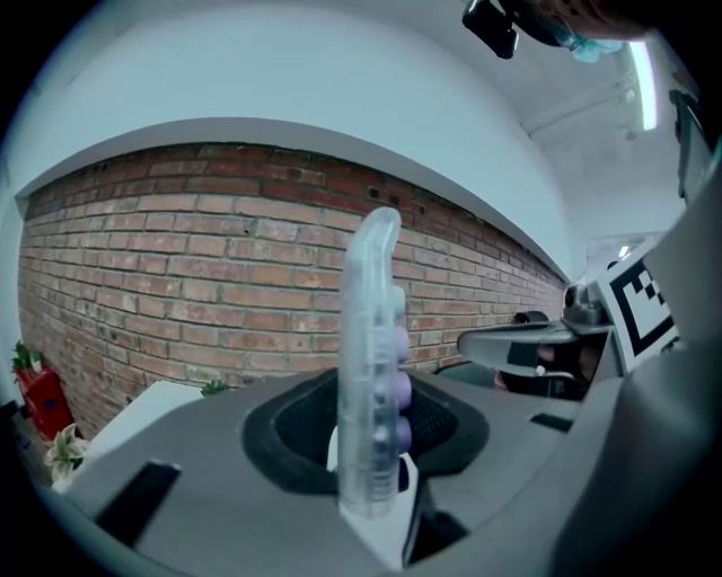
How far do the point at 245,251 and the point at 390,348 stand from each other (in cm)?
44.1

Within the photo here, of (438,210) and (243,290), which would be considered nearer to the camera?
(243,290)

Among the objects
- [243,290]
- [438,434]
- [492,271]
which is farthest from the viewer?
[492,271]

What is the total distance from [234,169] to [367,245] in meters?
0.53

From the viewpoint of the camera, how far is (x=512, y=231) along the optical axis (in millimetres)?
649

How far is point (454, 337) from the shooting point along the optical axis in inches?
24.43

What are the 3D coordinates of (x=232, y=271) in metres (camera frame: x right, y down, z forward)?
(-0.316, -0.041, 0.361)

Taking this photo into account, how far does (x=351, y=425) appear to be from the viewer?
0.06 metres

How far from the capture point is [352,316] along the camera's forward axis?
0.234 ft

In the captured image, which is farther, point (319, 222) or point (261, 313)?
point (319, 222)

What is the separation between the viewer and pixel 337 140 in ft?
1.08

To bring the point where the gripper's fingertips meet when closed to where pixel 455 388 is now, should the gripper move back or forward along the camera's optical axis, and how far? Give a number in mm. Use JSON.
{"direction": "back", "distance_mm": 48}

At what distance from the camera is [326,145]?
0.35 m

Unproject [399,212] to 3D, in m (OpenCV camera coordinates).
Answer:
(0.127, -0.245, 0.519)

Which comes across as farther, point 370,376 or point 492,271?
point 492,271

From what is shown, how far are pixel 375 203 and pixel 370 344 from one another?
508 millimetres

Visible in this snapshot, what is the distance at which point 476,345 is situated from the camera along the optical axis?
13.1 cm

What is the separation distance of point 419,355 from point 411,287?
245mm

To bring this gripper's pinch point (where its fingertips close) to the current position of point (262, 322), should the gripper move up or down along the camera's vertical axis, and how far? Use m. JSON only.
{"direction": "down", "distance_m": 0.036}

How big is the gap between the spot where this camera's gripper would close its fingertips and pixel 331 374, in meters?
0.04

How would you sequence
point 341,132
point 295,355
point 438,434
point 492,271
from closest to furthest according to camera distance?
point 438,434, point 341,132, point 295,355, point 492,271

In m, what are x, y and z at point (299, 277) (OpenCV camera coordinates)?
(-0.157, -0.025, 0.421)

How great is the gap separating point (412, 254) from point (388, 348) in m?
0.52

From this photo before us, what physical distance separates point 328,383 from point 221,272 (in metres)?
0.44

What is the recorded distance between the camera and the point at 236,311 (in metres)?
0.36

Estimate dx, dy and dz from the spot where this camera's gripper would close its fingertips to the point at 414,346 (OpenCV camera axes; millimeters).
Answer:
(176, 150, 441)

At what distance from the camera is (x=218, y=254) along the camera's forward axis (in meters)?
0.35
